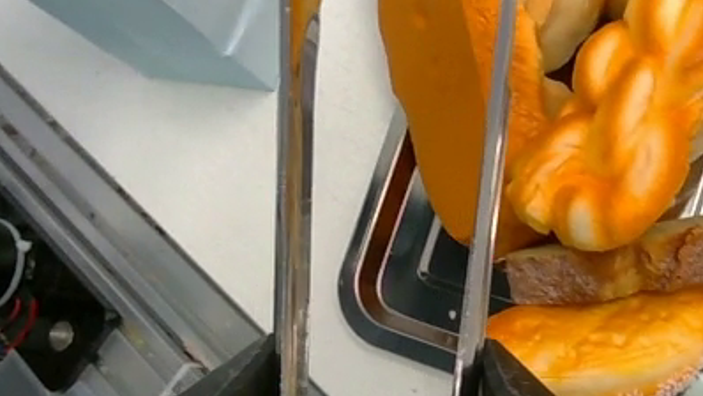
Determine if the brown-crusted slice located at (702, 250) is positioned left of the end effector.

No

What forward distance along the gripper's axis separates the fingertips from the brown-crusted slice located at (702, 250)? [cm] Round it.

Roughly 10 cm.

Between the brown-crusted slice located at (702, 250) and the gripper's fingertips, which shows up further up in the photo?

The brown-crusted slice located at (702, 250).

